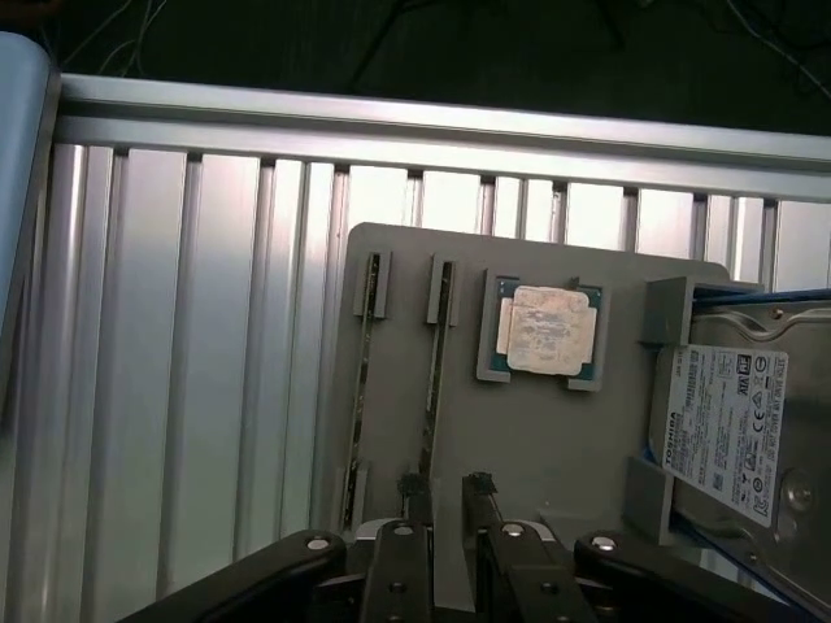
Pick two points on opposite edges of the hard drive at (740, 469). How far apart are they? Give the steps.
Physical size ~ 10.5 cm
Endpoints: (740, 297), (740, 563)
Apparent size = 563 - 297 = 266 px
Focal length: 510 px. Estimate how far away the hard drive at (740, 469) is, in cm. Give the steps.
Distance from the camera = focal length * physical size / apparent size = 510 * 10.5 / 266 = 20.1 cm
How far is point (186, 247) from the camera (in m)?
0.275
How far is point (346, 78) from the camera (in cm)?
112.0
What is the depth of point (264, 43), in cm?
112.6
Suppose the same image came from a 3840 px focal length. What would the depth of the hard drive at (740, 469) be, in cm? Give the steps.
Distance from the camera = focal length * physical size / apparent size = 3840 * 10.5 / 266 = 151.6 cm
